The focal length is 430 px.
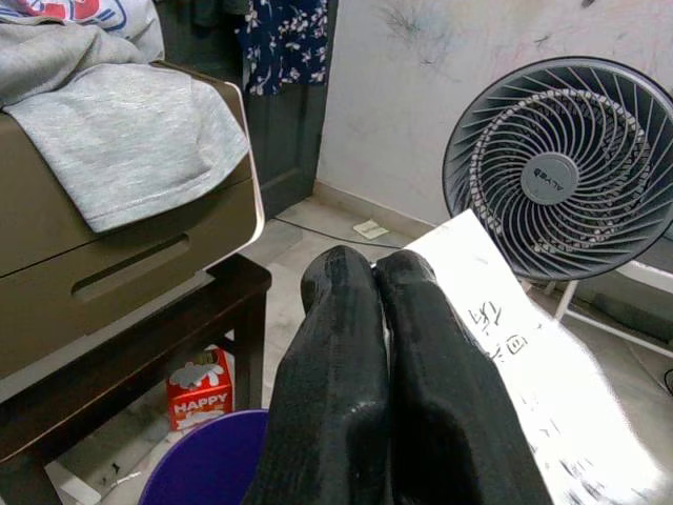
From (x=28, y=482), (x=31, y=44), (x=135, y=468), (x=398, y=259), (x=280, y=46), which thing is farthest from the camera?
(x=280, y=46)

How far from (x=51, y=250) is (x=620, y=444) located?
1.297 ft

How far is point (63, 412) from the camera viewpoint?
0.433 metres

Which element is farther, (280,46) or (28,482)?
(280,46)

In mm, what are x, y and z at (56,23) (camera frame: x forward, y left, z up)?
(382, 249, 205)

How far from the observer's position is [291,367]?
0.063 meters

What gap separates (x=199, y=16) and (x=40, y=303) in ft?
2.673

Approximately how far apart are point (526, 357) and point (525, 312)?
1.3 cm

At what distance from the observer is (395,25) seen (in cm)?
136.5

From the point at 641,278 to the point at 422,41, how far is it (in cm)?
92.8

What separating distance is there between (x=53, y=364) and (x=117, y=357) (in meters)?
0.061

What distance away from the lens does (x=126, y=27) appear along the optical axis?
474 mm

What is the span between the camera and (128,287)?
1.352 ft

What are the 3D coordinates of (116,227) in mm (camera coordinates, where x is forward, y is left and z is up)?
(364, 186, 21)

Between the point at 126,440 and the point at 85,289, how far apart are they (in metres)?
0.597

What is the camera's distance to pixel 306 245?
4.815 ft

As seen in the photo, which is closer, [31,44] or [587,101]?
[31,44]

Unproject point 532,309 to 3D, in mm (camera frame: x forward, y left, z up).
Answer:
(121, -57, -16)

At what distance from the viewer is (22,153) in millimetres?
327

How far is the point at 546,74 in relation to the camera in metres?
0.468

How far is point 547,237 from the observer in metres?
0.524

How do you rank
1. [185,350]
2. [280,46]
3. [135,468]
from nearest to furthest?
[185,350] < [135,468] < [280,46]
